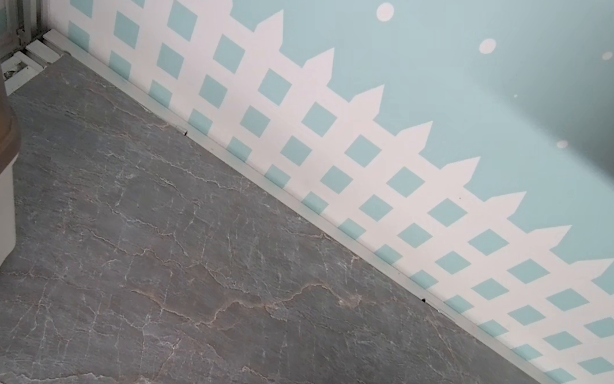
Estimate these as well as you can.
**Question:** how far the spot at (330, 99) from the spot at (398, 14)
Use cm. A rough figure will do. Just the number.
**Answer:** 10

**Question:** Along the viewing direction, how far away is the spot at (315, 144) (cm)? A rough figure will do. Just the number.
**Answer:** 48

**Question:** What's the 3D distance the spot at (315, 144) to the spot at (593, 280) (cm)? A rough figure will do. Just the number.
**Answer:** 34

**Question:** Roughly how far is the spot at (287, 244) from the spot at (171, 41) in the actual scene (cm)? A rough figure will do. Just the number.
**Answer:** 25

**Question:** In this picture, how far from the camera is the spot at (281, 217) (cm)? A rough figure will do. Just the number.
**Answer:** 47

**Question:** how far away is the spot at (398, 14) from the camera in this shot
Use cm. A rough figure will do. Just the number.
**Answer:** 38

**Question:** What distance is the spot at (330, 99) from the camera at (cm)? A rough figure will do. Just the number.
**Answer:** 44

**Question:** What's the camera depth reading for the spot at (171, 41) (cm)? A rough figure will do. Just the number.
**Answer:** 44

